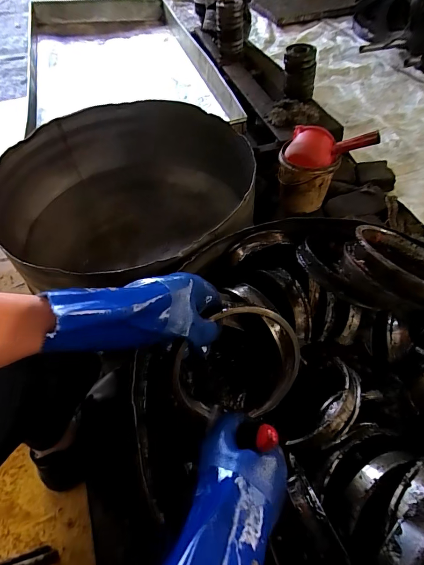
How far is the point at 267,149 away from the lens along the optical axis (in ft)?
3.930

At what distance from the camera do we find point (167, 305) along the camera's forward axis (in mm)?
374

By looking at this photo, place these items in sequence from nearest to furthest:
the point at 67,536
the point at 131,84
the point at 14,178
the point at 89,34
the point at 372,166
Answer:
1. the point at 67,536
2. the point at 14,178
3. the point at 372,166
4. the point at 131,84
5. the point at 89,34

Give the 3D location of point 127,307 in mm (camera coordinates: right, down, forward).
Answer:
(-84, 25, 340)

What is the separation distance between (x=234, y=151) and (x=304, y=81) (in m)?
0.589

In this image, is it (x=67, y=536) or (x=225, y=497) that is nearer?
(x=225, y=497)

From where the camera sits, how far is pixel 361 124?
1425 millimetres

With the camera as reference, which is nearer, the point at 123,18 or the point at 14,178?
the point at 14,178

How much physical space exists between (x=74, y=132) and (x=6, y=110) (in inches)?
45.72

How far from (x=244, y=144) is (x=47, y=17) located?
1.731m

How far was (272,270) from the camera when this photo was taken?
57.6cm

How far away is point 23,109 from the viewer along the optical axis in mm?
1714

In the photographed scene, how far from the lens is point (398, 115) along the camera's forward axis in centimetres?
142.7

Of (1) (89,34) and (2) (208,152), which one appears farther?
(1) (89,34)

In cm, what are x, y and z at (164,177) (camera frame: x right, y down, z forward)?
(-14.6, -32.0, 103.4)

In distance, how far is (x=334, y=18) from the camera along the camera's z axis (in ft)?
6.424

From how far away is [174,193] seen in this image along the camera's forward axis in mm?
1022

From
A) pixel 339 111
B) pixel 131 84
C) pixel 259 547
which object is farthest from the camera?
pixel 131 84

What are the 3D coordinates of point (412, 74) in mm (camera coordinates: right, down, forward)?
(914, -948, 1554)

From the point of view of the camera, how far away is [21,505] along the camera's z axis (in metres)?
0.701

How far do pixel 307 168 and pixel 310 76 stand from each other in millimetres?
541

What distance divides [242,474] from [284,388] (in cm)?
19.5

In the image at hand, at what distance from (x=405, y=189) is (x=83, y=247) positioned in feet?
3.483
